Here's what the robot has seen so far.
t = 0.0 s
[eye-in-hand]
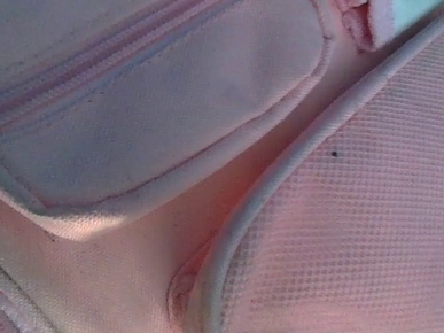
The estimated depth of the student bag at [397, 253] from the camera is 14 centimetres.
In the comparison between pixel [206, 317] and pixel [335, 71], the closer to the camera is pixel [206, 317].
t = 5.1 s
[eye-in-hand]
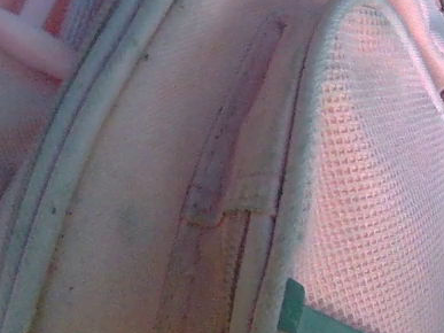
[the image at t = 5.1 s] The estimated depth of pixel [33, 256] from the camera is 9 centimetres.
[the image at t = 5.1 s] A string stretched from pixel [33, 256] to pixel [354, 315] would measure 7 centimetres.
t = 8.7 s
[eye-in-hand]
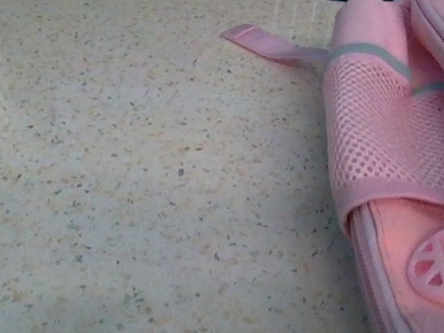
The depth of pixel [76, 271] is 19 centimetres.
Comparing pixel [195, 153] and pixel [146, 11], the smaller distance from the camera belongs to pixel [195, 153].
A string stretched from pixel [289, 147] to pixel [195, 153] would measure 5 centimetres.
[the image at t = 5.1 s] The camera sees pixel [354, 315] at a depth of 10 centimetres.
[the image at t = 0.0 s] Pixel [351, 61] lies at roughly 16 centimetres from the camera.
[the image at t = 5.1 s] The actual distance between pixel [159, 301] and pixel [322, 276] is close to 4 centimetres.
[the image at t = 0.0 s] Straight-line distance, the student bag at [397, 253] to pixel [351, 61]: 7 centimetres.
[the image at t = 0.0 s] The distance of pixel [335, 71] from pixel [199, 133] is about 6 centimetres.
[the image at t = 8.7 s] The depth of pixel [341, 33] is 24 centimetres.
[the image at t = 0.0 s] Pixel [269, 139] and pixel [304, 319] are 5 centimetres apart.
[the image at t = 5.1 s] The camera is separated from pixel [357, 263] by 10 centimetres.
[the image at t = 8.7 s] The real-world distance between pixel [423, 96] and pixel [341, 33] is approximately 6 centimetres.
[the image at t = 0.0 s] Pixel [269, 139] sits 13 centimetres from the camera.
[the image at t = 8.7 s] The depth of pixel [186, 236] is 21 centimetres.
